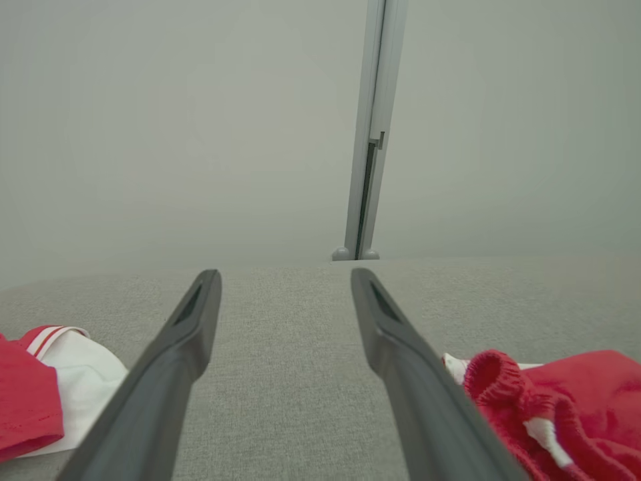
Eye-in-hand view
Q: How far does the camera sit from the garment at pixel 587,414? Roughly is fine.
A: 191 mm
Q: Checking: how far is point 63,160 from my camera right now? Roughly is fine.
A: 611 mm
Q: Distance from the garment at pixel 587,414 to point 5,40? Roughly is fine.
A: 902 mm
